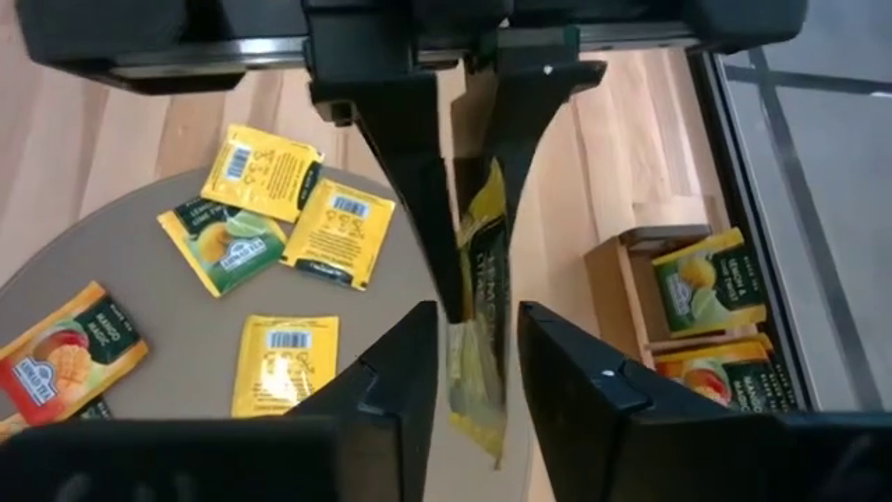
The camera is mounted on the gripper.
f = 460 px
1. Should a stitched panorama frame go on the right or left edge to reveal more space on the side of the gripper opposite the orange packet at column 81, row 347?
A. right
B. left
A
2. Which way, left or right, is the wrong direction to pan the camera to centre the yellow tea packet at column 289, row 343?
A. right
B. left
A
3. To bring the orange packet at column 81, row 347 horizontally closer to the yellow tea packet at column 289, row 343, is moving it rightward in the image the wrong way?
A. yes
B. no
B
